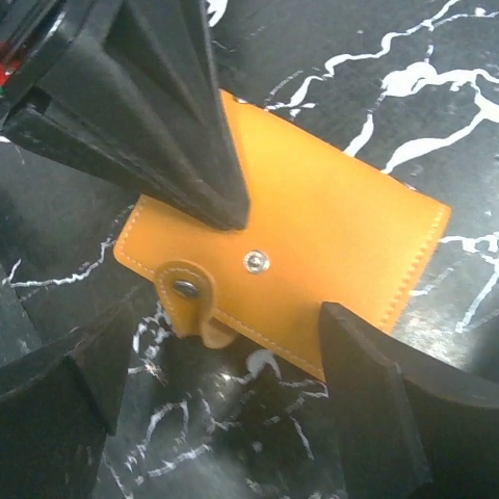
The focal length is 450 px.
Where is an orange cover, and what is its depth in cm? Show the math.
Pixel: (345, 229)
Endpoints: (222, 346), (328, 145)
Size in the image = sqrt((328 - 222)**2 + (346 - 145)**2) = 227 px
Actual size ~ 8.5 cm
Depth = focal length * actual size / size in the image = 450 * 8.5 / 227 = 16.9 cm
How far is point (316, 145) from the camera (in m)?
0.166
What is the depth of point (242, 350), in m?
0.176
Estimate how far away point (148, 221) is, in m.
0.172
